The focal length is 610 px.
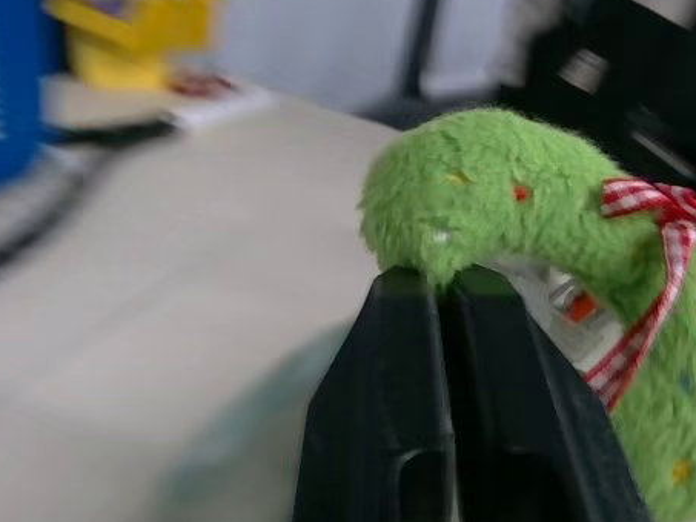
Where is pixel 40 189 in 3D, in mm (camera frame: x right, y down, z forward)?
(-239, -56, 480)

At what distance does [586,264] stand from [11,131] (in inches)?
17.77

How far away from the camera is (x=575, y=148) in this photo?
10.9 centimetres

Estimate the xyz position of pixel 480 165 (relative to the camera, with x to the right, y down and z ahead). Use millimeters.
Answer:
(22, -16, 99)

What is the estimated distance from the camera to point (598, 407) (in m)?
0.065

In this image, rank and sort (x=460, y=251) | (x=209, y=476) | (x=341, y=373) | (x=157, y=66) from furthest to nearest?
(x=157, y=66) > (x=209, y=476) > (x=460, y=251) > (x=341, y=373)

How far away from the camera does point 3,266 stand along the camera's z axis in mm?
392

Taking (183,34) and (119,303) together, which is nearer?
(119,303)

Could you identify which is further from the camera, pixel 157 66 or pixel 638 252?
pixel 157 66

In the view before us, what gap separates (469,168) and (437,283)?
21 mm

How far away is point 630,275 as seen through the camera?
10.6 cm

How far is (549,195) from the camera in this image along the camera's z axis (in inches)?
4.07

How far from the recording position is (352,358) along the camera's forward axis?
0.071 metres

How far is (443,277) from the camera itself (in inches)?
3.60

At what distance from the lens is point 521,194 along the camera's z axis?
10.2 centimetres

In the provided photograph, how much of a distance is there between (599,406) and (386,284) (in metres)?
0.034

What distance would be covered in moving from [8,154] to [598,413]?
0.482 meters

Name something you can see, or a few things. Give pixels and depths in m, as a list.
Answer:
- red checked ribbon (678, 246): 0.102 m
- keychain (532, 195): 0.102 m
